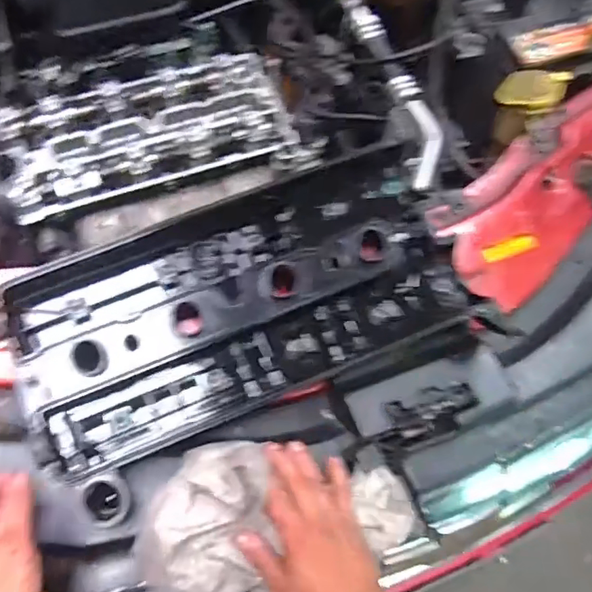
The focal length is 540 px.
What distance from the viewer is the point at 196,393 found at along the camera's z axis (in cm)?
49.8

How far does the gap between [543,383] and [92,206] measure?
0.653 metres

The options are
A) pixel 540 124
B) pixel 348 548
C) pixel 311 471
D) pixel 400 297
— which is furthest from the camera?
pixel 540 124

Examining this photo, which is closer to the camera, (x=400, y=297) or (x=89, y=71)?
(x=400, y=297)

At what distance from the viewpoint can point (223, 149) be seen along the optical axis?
83.5 centimetres

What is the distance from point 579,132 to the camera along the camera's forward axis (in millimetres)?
751

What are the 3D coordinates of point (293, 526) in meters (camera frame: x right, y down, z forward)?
(-0.004, 0.203, 0.467)

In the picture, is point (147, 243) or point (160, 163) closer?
point (147, 243)

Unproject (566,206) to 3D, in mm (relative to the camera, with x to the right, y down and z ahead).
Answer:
(321, -105, 714)

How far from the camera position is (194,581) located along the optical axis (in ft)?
1.464

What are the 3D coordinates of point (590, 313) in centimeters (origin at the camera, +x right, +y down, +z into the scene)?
(34.0, 2.3, 69.0)

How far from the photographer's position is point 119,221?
0.831m

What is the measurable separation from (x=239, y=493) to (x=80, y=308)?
0.232 meters

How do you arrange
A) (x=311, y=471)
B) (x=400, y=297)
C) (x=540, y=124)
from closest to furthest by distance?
(x=311, y=471)
(x=400, y=297)
(x=540, y=124)

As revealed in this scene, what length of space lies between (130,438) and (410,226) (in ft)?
1.145

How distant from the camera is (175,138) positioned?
2.699 ft

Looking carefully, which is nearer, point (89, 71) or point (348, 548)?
point (348, 548)

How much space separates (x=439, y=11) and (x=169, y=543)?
79.6 centimetres

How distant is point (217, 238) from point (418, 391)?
26.0cm

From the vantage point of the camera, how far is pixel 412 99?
786mm

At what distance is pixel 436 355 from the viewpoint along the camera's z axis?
1.940 feet

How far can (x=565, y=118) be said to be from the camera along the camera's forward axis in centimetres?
76.3

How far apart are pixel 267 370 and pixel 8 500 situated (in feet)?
0.825
